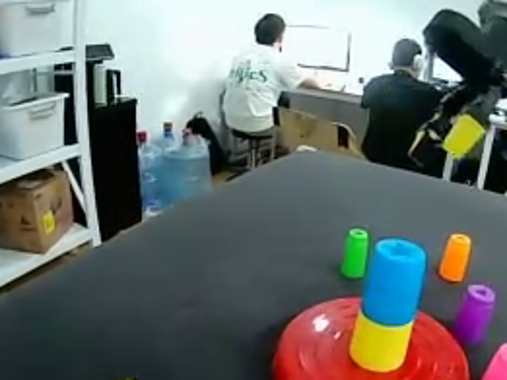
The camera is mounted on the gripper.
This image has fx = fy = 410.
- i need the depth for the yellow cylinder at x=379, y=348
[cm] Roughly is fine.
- 31 centimetres
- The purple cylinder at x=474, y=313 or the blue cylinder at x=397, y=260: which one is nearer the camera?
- the blue cylinder
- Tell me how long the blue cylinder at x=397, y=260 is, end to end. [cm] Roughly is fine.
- 6 centimetres
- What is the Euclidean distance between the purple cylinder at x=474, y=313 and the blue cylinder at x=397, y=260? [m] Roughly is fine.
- 0.15 metres
